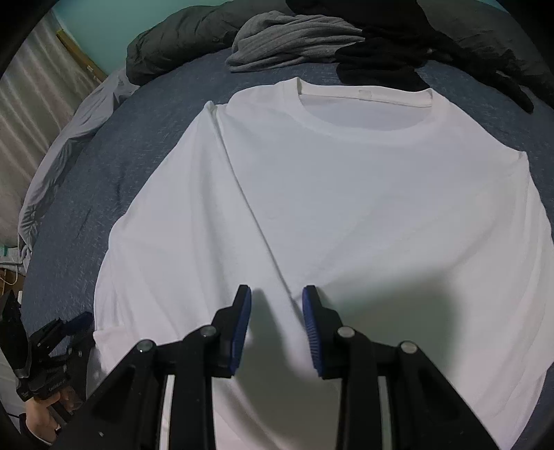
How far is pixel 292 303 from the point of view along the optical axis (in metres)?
0.12

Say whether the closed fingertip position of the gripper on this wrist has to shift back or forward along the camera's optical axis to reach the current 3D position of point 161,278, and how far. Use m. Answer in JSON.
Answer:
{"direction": "forward", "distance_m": 0.024}

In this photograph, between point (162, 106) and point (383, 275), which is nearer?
point (383, 275)

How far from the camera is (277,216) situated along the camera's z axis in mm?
150

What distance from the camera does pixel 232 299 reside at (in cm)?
13.1

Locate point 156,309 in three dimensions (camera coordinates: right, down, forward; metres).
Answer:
(-0.096, 0.056, 0.142)

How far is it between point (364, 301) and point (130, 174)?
1.171ft

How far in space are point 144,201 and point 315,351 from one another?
21.0 cm

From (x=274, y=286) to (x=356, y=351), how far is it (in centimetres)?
7.1

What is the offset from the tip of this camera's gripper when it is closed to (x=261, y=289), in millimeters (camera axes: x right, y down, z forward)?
(-11, -4, 2)

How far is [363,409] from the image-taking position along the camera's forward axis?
0.04 meters

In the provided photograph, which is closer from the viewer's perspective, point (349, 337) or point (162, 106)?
point (349, 337)

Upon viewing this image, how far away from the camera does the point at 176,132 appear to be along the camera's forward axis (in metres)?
0.28

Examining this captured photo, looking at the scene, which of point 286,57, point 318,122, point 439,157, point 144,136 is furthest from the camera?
point 144,136

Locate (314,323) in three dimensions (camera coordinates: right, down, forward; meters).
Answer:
(0.016, 0.037, 0.088)

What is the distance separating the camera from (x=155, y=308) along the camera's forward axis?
5.62 inches

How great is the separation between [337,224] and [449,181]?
0.10 m

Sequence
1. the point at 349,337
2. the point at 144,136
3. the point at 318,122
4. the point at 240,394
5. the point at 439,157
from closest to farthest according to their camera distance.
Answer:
the point at 349,337, the point at 240,394, the point at 439,157, the point at 318,122, the point at 144,136

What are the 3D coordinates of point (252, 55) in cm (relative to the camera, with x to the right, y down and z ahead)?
(-4.5, -32.6, 27.5)

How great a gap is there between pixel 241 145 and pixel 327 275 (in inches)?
5.75

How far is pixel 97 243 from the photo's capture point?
235 millimetres

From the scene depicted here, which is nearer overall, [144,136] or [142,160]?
[142,160]

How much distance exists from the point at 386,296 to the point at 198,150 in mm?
214

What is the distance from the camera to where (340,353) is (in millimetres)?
71

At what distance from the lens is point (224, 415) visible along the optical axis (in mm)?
99

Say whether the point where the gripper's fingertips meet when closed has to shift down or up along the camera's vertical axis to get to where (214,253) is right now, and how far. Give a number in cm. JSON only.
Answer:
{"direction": "up", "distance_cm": 2.6}

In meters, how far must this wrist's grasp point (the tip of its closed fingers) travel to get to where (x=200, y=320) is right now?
0.06
